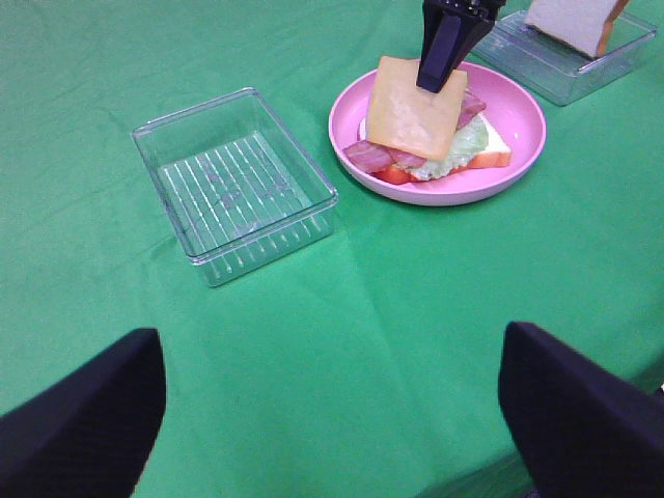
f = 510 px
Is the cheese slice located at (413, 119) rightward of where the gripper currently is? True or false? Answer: True
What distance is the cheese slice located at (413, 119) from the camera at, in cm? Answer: About 48 cm
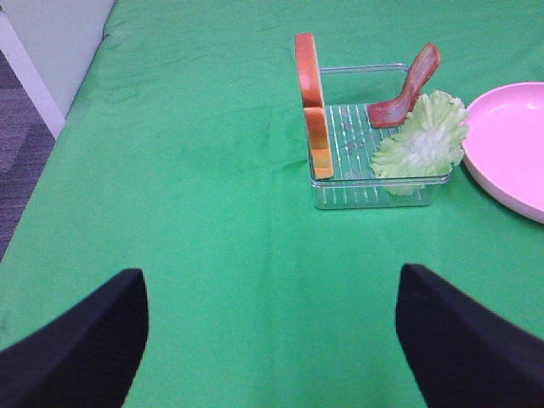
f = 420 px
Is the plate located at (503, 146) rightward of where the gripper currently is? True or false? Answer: True
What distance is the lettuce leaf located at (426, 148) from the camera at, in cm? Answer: About 44 cm
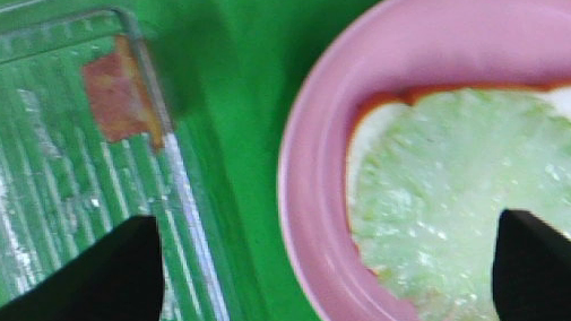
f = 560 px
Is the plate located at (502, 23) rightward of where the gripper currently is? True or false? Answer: True
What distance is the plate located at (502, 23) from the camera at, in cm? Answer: About 26 cm
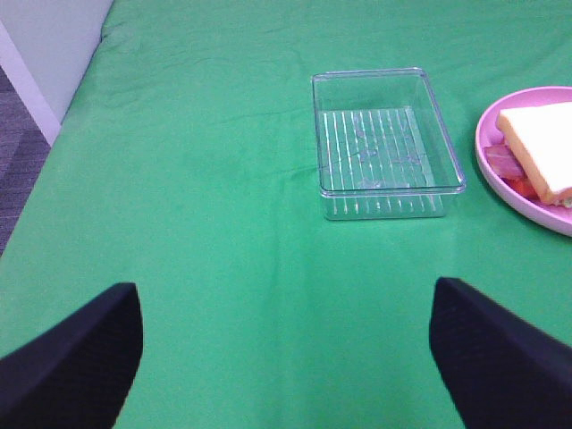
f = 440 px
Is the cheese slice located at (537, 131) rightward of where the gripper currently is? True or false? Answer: True
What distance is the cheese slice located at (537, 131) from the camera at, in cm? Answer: About 44 cm
